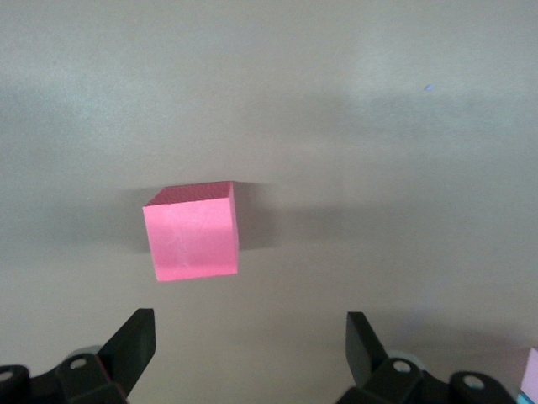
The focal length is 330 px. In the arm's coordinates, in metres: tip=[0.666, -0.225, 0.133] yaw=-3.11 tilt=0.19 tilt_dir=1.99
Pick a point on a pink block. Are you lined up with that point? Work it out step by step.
Pink block: pixel (192, 231)
Spot straight below the gripper: (249, 234)
Error right in the image: about -0.040 m
Error up in the image: about 0.026 m
Image right, in the arm's axes = (cos(yaw), sin(yaw)) = (cos(-3.11), sin(-3.11)) = (-1.000, -0.032)
Image up, in the arm's axes = (-sin(yaw), cos(yaw)) = (0.032, -1.000)
Move = error right * image right + error up * image up = -0.040 * (-1.000, -0.032) + 0.026 * (0.032, -1.000) = (0.041, -0.025) m
Target = tip + move = (0.666, -0.225) + (0.041, -0.025) = (0.707, -0.250) m
Length of the move = sqrt(0.041^2 + (-0.025)^2) = 0.048 m
Lined up (within 0.02 m)? 0.048 >= 0.02, so no
